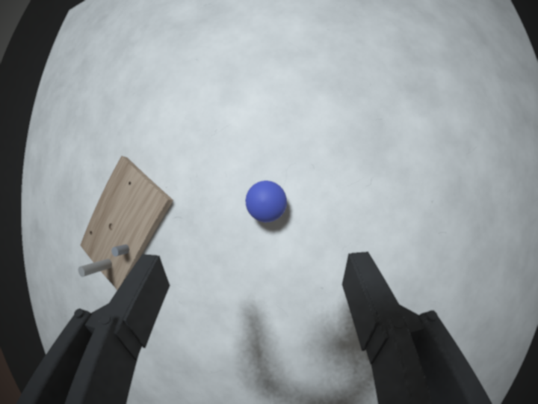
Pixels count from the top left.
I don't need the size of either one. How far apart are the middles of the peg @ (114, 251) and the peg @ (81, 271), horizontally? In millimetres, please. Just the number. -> 42
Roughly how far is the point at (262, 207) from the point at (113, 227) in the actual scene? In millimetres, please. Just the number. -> 200
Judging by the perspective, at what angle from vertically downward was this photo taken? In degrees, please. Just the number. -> 8
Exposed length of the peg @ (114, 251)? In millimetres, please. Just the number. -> 22
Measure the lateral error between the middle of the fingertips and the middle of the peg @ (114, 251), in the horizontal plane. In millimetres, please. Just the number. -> 188
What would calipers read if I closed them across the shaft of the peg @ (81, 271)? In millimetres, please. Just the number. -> 13
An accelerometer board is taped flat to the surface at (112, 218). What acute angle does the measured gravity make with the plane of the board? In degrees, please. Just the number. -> 90
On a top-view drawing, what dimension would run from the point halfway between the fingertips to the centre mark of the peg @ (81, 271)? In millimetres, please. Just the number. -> 227
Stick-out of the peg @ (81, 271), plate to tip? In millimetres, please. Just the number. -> 51
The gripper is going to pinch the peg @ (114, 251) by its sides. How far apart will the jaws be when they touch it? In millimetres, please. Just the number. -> 11
